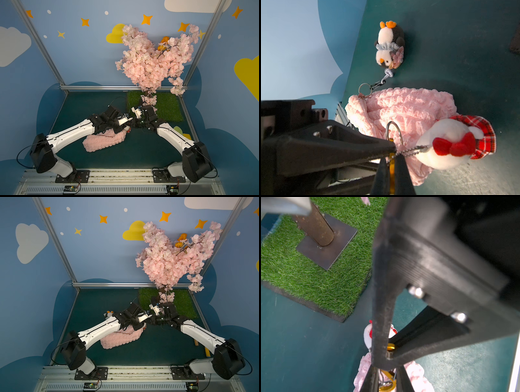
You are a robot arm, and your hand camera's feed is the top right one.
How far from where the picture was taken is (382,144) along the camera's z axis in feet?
0.32

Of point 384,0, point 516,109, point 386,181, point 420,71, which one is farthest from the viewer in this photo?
point 384,0

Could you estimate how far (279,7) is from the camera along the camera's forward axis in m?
0.46

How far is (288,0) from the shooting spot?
18.46 inches

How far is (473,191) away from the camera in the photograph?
199mm

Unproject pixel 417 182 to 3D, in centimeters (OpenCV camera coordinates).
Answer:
(3.2, 9.3, 15.0)

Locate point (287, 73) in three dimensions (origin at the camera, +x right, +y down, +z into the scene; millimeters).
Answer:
(-486, -105, 564)

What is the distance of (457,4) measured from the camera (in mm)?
245

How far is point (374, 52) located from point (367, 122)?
1.057ft

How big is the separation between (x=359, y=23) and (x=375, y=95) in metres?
0.52

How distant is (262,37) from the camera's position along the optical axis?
0.47m

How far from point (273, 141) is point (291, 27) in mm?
629

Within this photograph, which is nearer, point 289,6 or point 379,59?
point 379,59

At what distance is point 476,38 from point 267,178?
0.967 ft

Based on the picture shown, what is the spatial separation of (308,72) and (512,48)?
2.364 ft

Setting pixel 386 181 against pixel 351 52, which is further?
pixel 351 52

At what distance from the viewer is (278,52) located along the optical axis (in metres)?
0.52

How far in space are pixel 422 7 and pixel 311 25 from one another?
0.49 m

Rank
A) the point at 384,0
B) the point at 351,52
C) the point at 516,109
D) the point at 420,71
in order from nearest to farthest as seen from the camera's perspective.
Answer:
1. the point at 516,109
2. the point at 420,71
3. the point at 384,0
4. the point at 351,52

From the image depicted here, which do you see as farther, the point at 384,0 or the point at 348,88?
the point at 348,88

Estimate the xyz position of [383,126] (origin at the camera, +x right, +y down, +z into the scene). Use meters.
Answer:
(-0.013, 0.045, 0.212)

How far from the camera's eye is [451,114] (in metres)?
0.20

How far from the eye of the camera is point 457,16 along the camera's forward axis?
0.24m
